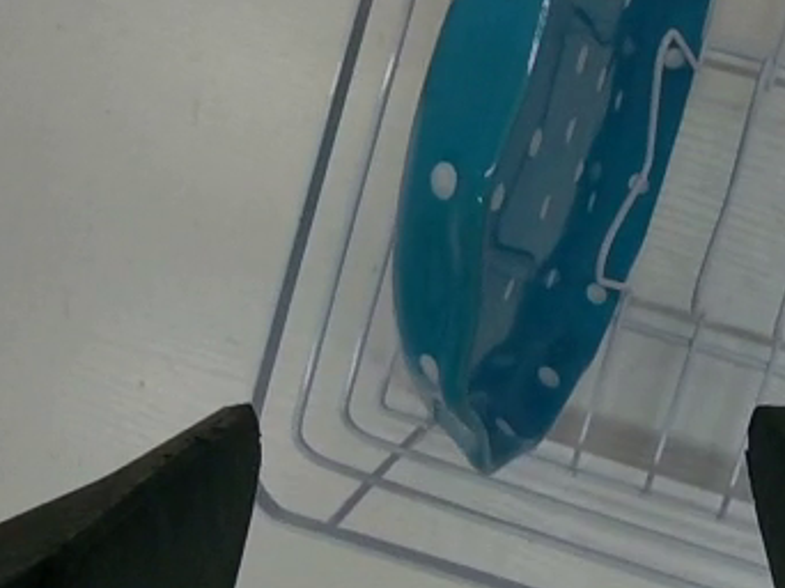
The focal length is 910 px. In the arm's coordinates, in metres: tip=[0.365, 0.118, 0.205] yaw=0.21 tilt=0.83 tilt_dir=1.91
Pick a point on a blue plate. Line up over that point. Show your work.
Blue plate: at (483, 311)
Spot straight below the gripper: (569, 350)
Gap right in the picture ≈ -0.011 m
Gap up in the picture ≈ 0.018 m
Picture right, in the arm's axes = (cos(yaw), sin(yaw)) = (cos(0.21), sin(0.21)) = (0.978, 0.208)
Picture up, in the arm's axes = (-sin(yaw), cos(yaw)) = (-0.208, 0.978)
Move = gap right × picture right + gap up × picture up = -0.011 × (0.978, 0.208) + 0.018 × (-0.208, 0.978) = (-0.015, 0.015) m
Goal = tip + move = (0.365, 0.118) + (-0.015, 0.015) = (0.350, 0.133) m
Distance to move = √((-0.015)² + 0.015²) = 0.021 m
Lined up already (within 0.02 m)? 0.021 ≥ 0.02, so no
